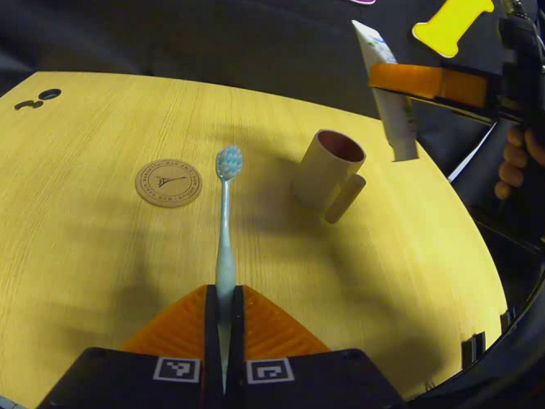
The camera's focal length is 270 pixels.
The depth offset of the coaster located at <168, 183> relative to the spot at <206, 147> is -7.6 centimetres.
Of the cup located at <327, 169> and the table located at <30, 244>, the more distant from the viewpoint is the cup.
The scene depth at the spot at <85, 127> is 33.6 centimetres.
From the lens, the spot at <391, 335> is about 25.9 centimetres away.
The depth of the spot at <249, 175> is 38.5 centimetres.
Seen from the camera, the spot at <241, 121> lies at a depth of 48.6 centimetres.
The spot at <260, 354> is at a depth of 8.0 centimetres.
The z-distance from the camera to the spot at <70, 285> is 19.0 centimetres.
